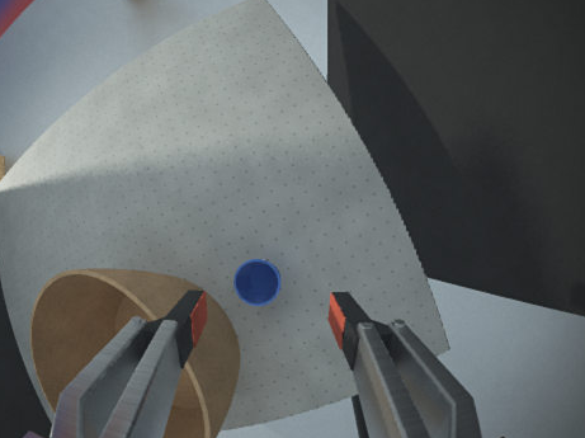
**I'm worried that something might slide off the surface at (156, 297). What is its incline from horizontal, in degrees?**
88 deg.

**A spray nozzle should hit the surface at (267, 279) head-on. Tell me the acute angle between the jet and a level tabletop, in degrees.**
90 deg.

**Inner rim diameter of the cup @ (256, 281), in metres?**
0.047 m.

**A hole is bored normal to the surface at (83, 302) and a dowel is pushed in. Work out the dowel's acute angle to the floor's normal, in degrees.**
84 deg.

